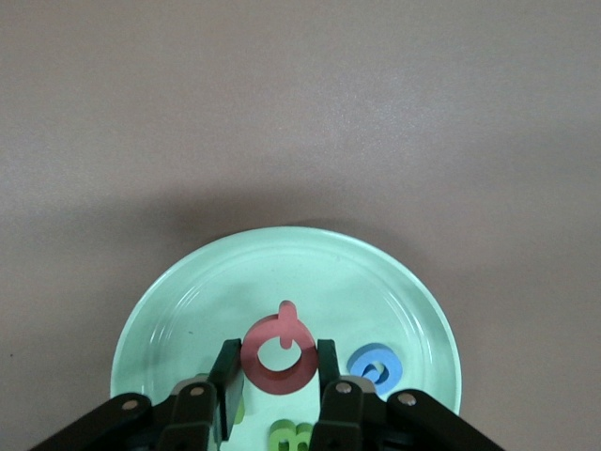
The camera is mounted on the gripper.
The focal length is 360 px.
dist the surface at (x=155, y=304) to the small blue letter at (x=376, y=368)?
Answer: 13.5 centimeters.
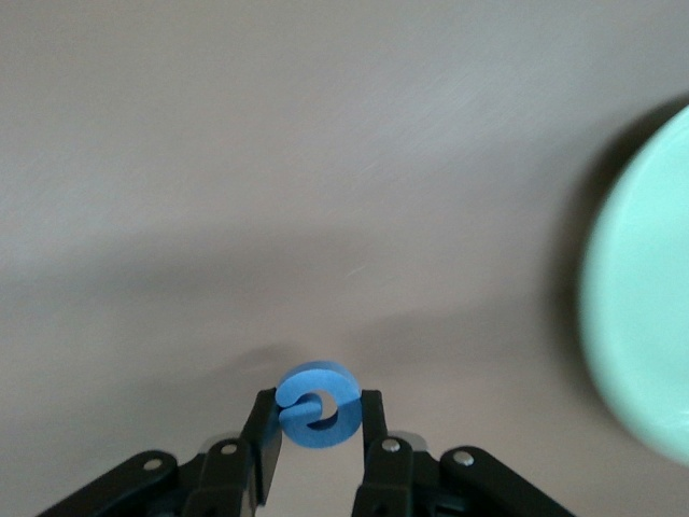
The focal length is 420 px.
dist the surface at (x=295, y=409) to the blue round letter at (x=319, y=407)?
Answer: 0.8 centimeters.
